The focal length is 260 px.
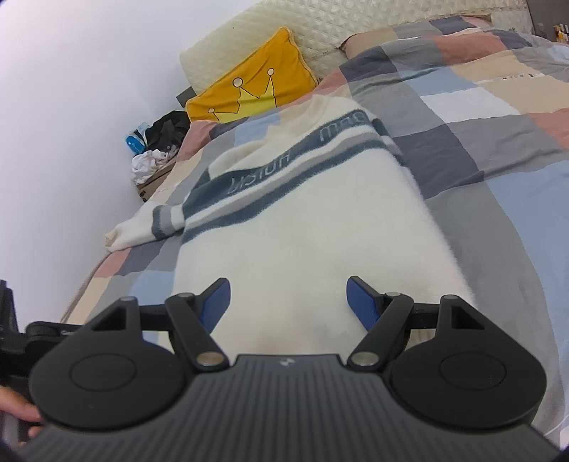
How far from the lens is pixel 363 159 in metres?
0.294

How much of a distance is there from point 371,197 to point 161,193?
2.616ft

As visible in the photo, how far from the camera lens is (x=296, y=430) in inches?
1.43

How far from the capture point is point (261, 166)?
500mm

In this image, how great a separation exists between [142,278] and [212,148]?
0.592 m

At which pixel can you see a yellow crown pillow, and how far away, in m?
[249, 86], 0.997 m

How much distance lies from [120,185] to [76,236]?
39.5 cm

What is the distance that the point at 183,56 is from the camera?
1103 millimetres

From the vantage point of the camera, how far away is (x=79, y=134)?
3.422ft

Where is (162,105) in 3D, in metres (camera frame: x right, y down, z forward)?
(-0.792, -0.713, 1.389)

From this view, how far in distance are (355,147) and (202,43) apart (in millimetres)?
1182

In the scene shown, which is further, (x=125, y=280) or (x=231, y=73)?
(x=231, y=73)

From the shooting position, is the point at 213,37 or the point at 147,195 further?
the point at 147,195

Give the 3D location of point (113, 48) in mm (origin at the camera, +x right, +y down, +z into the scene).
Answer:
(-1158, -1131, 1155)

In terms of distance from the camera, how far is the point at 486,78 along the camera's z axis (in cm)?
43.5

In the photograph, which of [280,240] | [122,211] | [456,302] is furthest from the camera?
[122,211]

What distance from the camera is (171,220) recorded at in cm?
52.2

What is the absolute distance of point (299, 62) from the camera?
933mm
